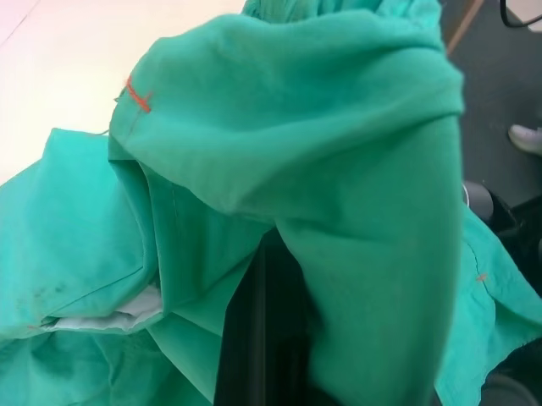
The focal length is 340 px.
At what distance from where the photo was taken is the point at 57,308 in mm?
102

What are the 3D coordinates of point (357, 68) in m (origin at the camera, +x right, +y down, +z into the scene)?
(0.017, -0.026, 0.064)

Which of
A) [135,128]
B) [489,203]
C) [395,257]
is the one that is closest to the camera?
[395,257]

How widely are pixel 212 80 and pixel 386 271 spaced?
0.06m

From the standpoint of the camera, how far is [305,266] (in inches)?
2.81

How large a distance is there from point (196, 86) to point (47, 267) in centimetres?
7.8

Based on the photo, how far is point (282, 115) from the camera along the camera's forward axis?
0.07 m

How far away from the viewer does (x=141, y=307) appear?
10.0cm

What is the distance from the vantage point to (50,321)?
105 millimetres

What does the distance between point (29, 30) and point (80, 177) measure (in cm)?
28.0

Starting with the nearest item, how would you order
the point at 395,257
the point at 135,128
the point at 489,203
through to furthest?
the point at 395,257
the point at 135,128
the point at 489,203

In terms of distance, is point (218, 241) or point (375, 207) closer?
point (375, 207)

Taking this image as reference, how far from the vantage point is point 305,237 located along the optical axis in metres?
0.07

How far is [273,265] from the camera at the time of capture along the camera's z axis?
2.84 inches

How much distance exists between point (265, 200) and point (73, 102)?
268 millimetres

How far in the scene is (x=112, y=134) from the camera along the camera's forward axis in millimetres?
95

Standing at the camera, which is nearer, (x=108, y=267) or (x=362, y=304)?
(x=362, y=304)

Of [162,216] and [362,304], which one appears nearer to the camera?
[362,304]

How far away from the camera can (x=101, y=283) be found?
99mm

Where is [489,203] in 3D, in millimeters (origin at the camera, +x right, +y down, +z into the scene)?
(238, -2, 364)

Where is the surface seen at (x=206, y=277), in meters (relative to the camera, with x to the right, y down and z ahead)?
(-0.019, 0.022, 0.101)

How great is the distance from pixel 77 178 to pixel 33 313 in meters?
0.05

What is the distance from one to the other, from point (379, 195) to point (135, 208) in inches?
2.65
